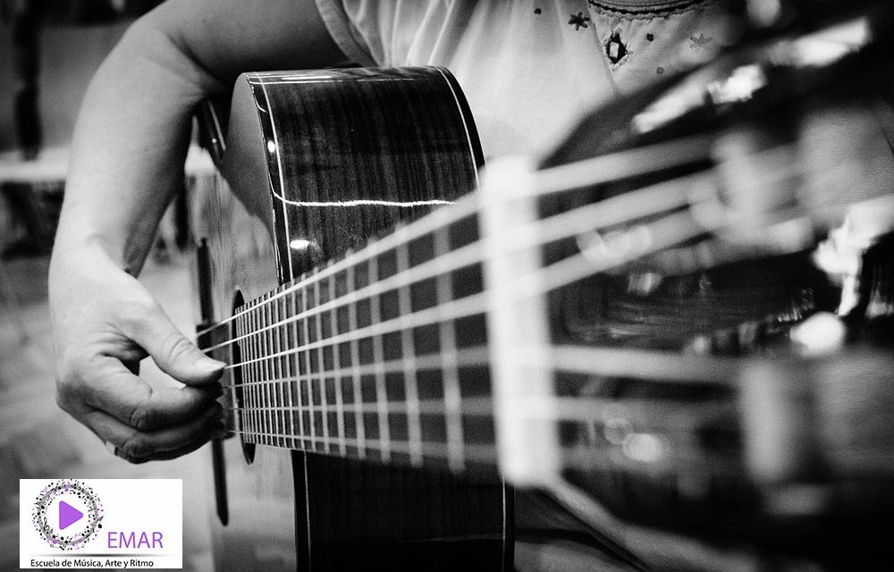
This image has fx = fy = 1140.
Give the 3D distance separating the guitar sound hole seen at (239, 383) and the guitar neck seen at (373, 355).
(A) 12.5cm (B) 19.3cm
(B)
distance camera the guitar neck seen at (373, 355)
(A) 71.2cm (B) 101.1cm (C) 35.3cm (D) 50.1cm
(C)
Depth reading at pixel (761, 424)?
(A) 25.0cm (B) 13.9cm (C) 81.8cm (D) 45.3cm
(A)
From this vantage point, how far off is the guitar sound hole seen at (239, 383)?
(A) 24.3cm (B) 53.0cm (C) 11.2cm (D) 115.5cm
(B)
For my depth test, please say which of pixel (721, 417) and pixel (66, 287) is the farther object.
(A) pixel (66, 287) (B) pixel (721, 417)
(A)
